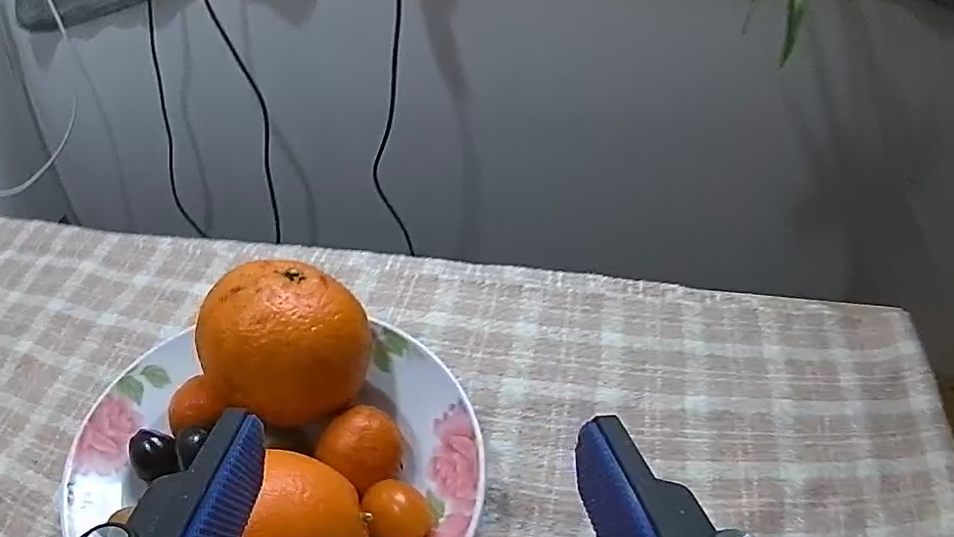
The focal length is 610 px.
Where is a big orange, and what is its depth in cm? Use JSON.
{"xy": [282, 339], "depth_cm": 21.6}
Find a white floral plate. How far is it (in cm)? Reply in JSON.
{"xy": [461, 435], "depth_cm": 23.4}
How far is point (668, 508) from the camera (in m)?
0.083
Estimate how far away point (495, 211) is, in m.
0.543
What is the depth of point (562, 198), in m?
0.518
